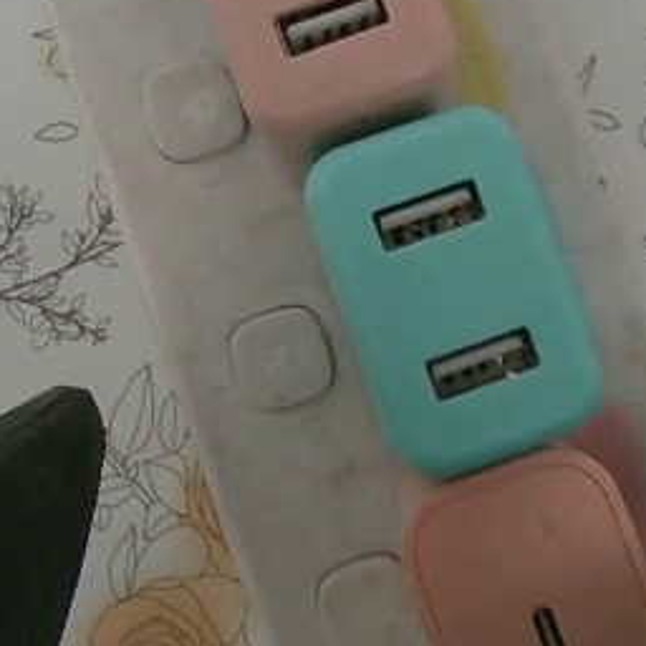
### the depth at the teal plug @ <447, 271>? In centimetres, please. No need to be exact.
11 centimetres

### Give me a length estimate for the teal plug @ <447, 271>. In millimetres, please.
40 millimetres

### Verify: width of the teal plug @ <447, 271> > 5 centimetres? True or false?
False

